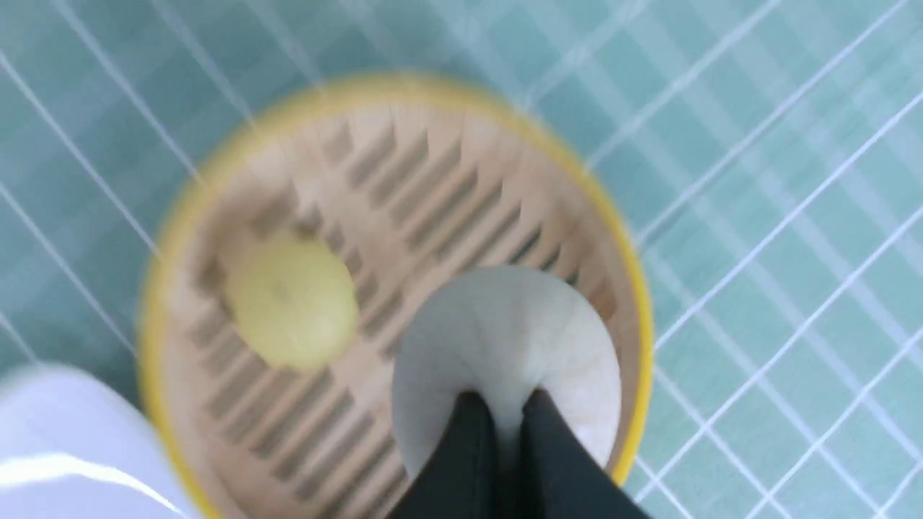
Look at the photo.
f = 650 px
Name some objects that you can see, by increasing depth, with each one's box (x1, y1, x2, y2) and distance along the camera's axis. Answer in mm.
yellow round object: [225, 234, 358, 371], 283 mm
white plastic bowl: [0, 365, 200, 519], 321 mm
round wooden basket: [140, 76, 653, 519], 332 mm

